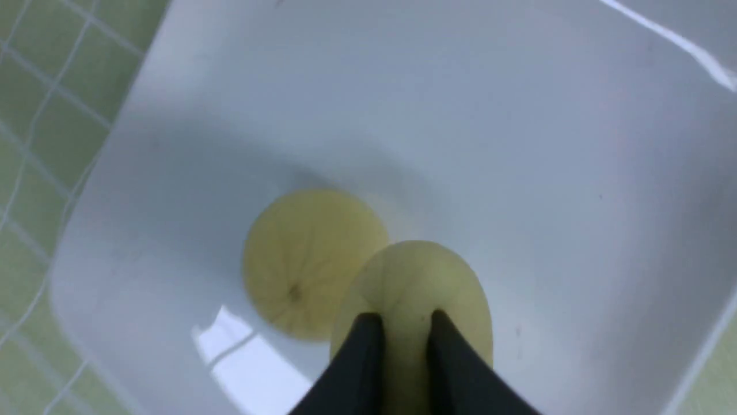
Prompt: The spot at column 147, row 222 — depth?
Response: The spot at column 147, row 222 has a depth from the camera of 24.6 cm.

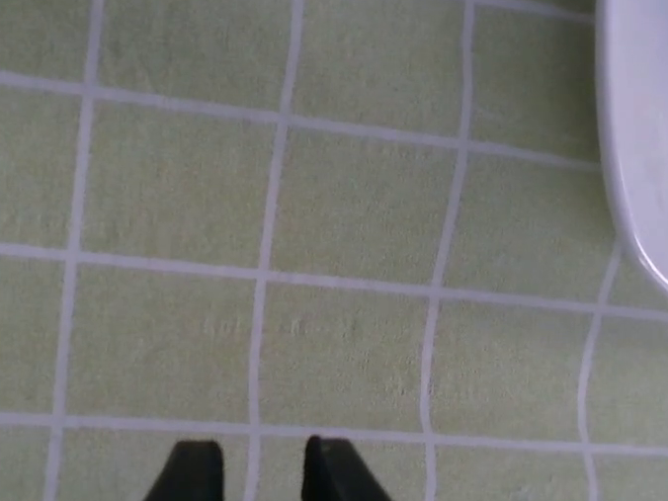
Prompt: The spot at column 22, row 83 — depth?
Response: The spot at column 22, row 83 has a depth from the camera of 20.5 cm.

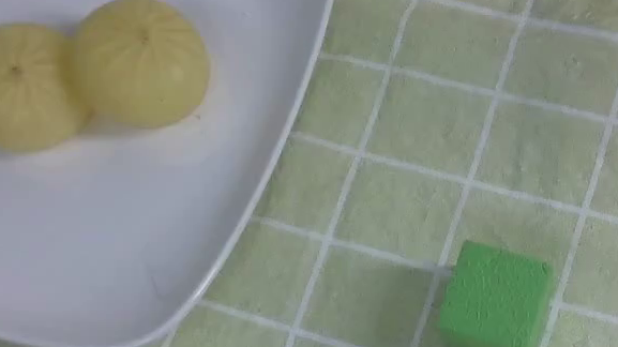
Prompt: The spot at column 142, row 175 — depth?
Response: The spot at column 142, row 175 has a depth from the camera of 42.9 cm.

